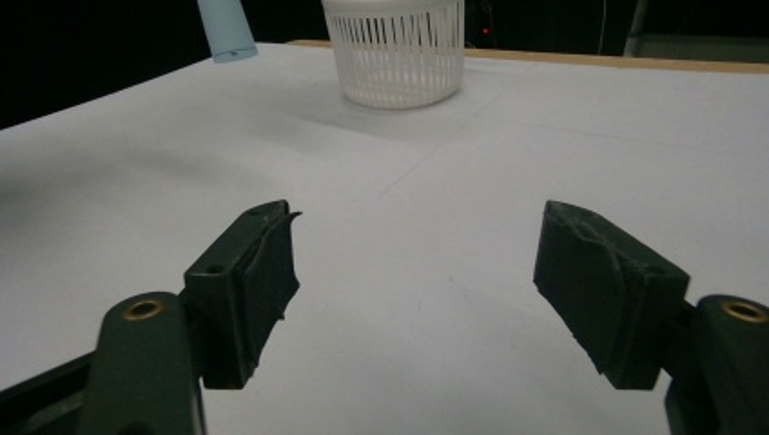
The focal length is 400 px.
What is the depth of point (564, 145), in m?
0.28
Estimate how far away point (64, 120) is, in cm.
46.9
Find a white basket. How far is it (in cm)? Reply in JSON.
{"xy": [396, 55], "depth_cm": 32.7}
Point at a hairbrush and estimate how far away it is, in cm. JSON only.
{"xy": [225, 28], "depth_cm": 24.9}
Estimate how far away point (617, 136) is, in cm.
27.5
